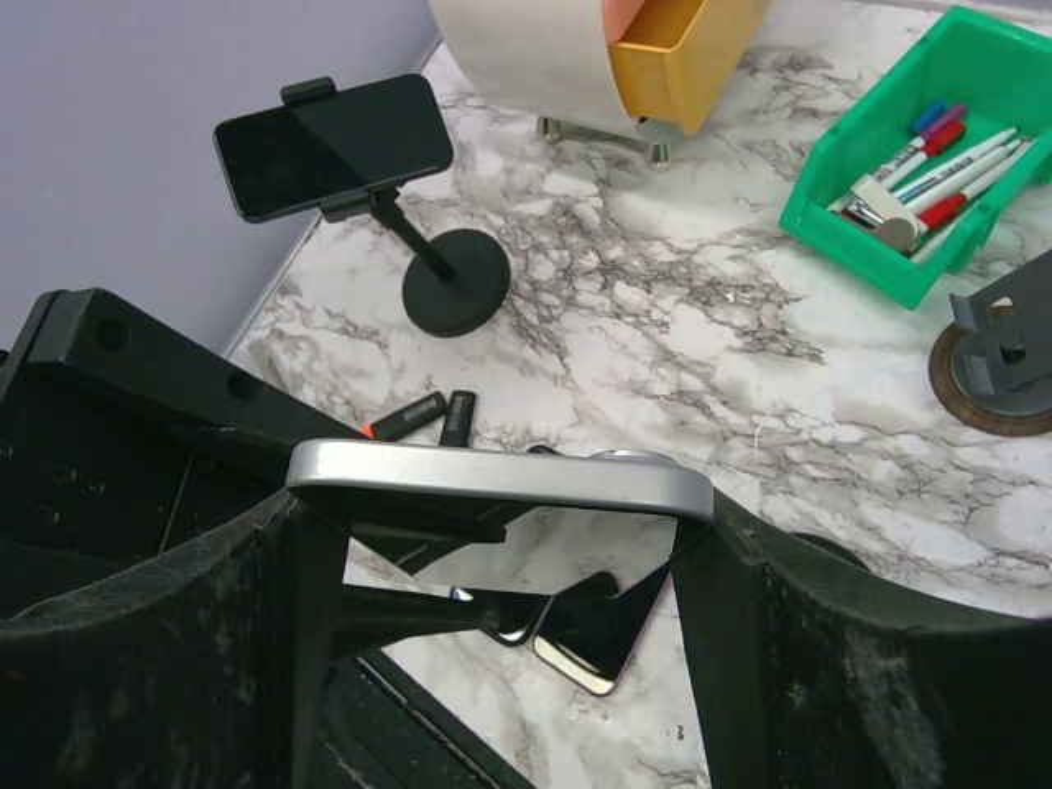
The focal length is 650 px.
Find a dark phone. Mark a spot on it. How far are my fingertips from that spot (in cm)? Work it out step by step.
Where the fingertips would meet: at (505, 483), depth ~ 14.9 cm
Dark phone: at (370, 138), depth ~ 42.6 cm
Forward = object depth - fingertip depth = 42.6 - 14.9 = 27.7 cm
Right of the fingertips ~ -10.1 cm
Down from the fingertips ~ -19.3 cm
Total distance = sqrt(forward**2 + right**2 + down**2) = sqrt(27.7**2 + (-10.1)**2 + (-19.3)**2) = 35.2 cm
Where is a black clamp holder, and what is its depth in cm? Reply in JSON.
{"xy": [457, 278], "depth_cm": 61.2}
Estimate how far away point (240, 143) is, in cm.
41.3
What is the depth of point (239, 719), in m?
0.090
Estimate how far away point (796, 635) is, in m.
0.073
